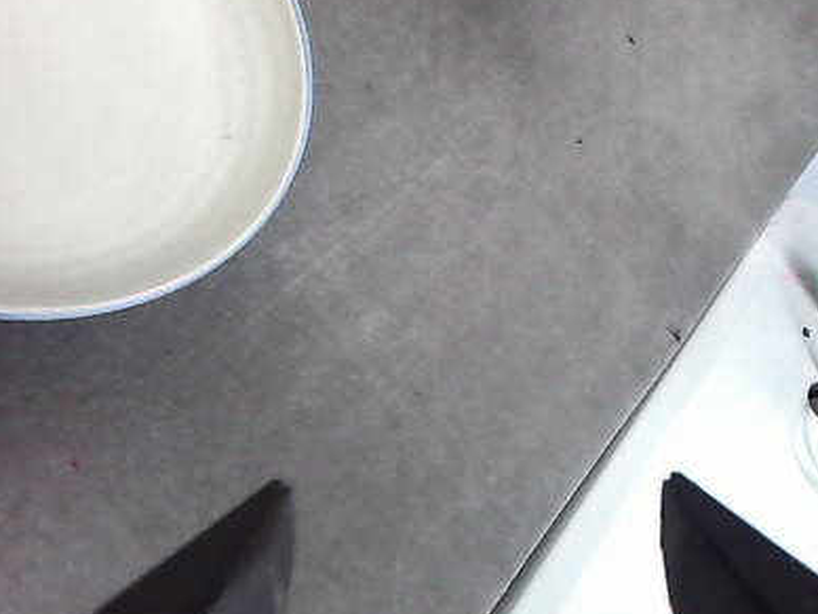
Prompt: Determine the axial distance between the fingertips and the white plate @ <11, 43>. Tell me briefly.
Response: About 213 millimeters.

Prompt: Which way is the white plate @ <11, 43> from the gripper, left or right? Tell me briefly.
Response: Left, judging by the image.

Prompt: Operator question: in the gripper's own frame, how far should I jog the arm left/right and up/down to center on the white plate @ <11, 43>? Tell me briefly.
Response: Move 152 millimeters left and 32 millimeters up.

